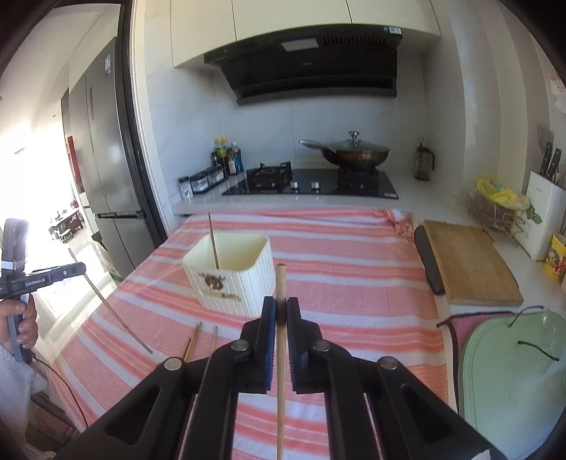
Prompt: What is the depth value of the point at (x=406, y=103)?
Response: ~84.4 centimetres.

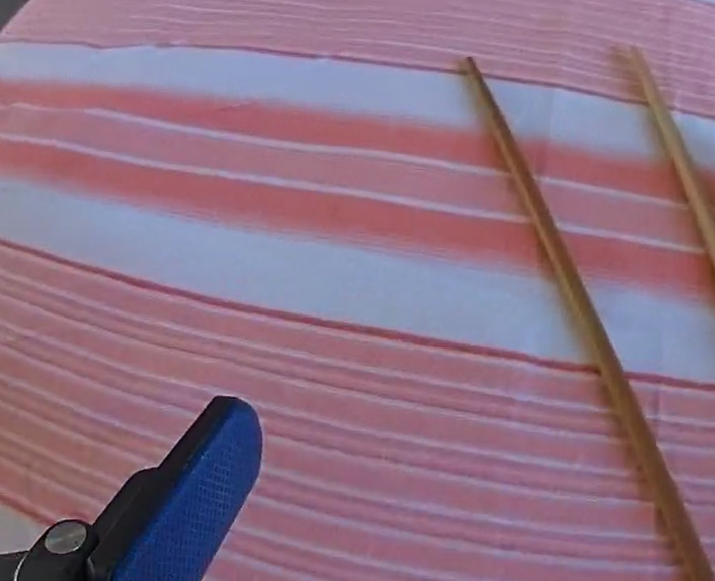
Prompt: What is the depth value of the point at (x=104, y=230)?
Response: ~20.6 centimetres.

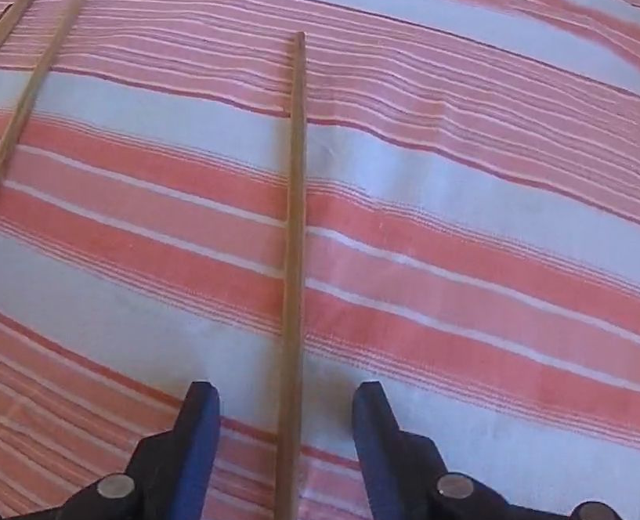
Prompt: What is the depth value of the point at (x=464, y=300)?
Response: ~14.2 centimetres.

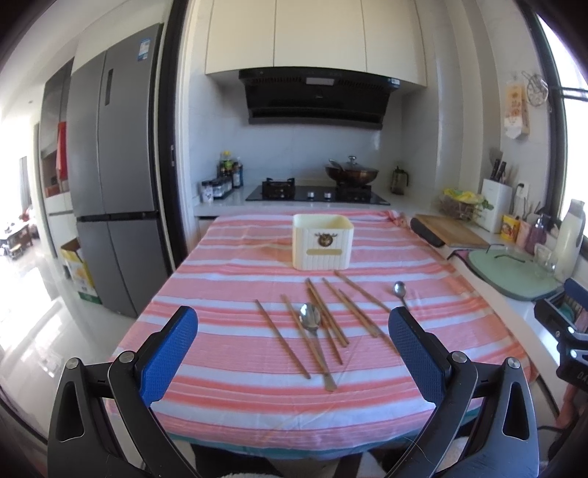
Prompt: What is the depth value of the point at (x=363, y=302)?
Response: ~49.9 centimetres.

